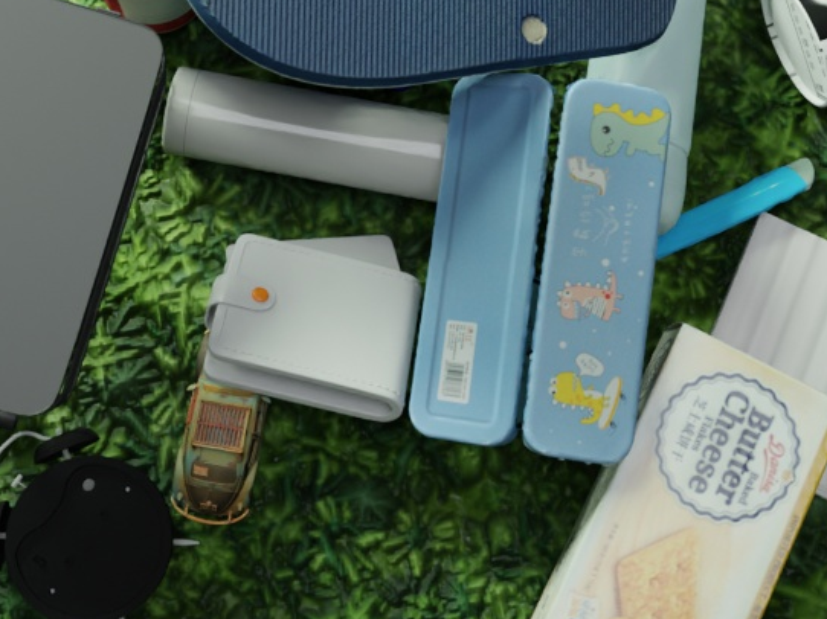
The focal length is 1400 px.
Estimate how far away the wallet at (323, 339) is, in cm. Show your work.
Edges: (205, 322), (416, 322)
Real size parallel to the image plane ≈ 12.1 cm
Size in pixels = 416 - 205 = 211 px
Distance = focal length * real size / size in pixels = 1400 * 12.1 / 211 = 80.3 cm
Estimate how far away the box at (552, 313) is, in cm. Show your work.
Edges: (594, 80), (539, 454)
Real size parallel to the image plane ≈ 20.6 cm
Size in pixels = sqrt((594 - 539)^2 + (454 - 80)^2) = 378 px
Distance = focal length * real size / size in pixels = 1400 * 20.6 / 378 = 76.3 cm
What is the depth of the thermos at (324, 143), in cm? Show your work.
Edges: (163, 111), (443, 162)
Real size parallel to the image plane ≈ 16.8 cm
Size in pixels = sqrt((443 - 163)^2 + (162 - 111)^2) = 285 px
Distance = focal length * real size / size in pixels = 1400 * 16.8 / 285 = 82.5 cm
